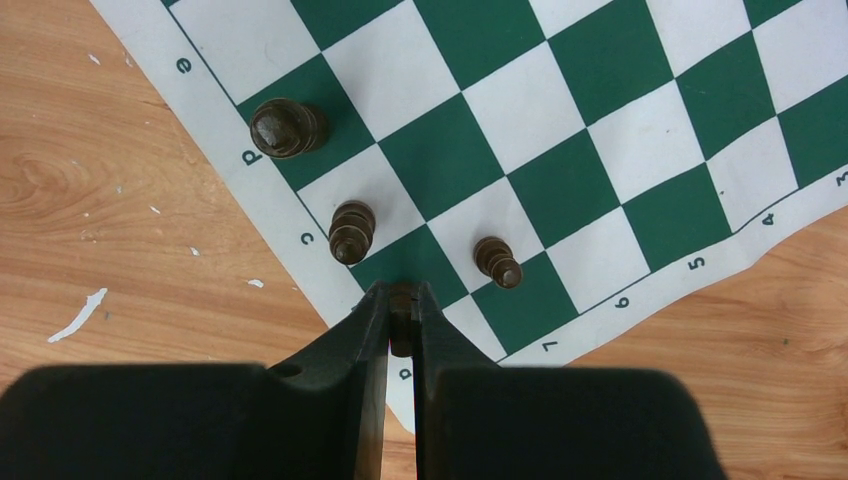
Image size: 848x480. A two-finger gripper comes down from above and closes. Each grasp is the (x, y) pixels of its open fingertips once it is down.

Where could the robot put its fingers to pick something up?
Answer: [[457, 284], [529, 229]]

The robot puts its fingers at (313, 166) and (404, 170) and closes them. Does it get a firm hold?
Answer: No

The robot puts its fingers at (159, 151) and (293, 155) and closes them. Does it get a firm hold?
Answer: No

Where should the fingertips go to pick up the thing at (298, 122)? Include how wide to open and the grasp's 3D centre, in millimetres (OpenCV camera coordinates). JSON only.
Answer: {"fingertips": [[276, 66], [311, 183]], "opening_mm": 38, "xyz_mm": [-40, -36, 139]}

